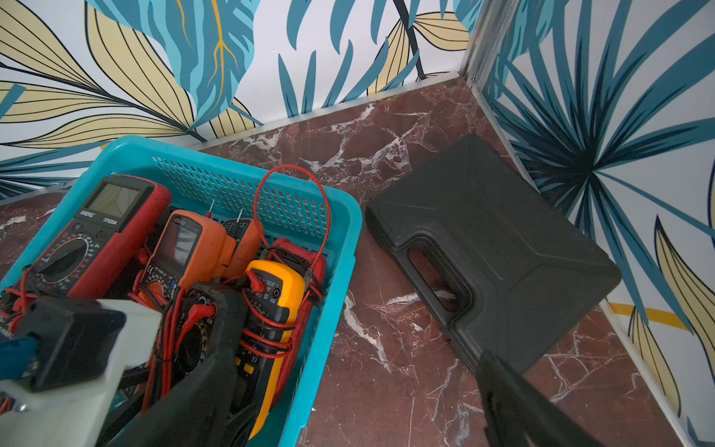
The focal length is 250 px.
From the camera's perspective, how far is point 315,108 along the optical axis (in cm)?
48.8

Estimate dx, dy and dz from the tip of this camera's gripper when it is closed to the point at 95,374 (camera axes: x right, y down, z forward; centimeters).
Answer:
(-12.8, 2.1, 2.9)

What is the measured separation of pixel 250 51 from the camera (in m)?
0.375

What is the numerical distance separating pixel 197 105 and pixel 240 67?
0.099m

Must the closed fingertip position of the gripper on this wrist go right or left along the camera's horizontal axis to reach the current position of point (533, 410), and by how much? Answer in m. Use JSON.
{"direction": "right", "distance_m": 0.048}

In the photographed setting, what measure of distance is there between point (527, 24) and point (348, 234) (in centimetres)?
40.7

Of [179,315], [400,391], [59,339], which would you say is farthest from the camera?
[400,391]

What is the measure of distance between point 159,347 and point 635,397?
1.615 feet

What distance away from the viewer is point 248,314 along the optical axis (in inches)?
9.52

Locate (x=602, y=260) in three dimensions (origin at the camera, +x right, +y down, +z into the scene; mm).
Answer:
(273, 41, 272)

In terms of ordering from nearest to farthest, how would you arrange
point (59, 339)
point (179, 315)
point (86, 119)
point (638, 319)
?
point (59, 339) → point (179, 315) → point (638, 319) → point (86, 119)

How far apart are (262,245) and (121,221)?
15.7 centimetres

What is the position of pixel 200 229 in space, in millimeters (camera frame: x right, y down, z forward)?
(-156, 9, 259)

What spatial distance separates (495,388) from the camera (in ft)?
0.272

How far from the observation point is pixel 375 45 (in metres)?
0.417

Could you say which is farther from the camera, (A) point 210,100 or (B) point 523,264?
(A) point 210,100

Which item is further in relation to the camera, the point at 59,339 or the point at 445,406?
the point at 445,406

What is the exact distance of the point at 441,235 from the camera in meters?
0.295

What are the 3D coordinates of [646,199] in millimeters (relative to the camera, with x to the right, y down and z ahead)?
(330, -21, 280)

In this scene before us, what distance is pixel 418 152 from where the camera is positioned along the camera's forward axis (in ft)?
1.365

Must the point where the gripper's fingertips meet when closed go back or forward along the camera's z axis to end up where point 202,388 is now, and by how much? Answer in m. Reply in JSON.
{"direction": "back", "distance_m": 0.018}

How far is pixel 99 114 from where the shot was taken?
390 millimetres

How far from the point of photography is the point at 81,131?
40.4 cm

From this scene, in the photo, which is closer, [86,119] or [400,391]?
[400,391]

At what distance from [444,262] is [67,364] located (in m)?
0.302

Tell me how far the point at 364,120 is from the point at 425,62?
0.523ft

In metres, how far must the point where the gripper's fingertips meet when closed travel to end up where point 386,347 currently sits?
0.246
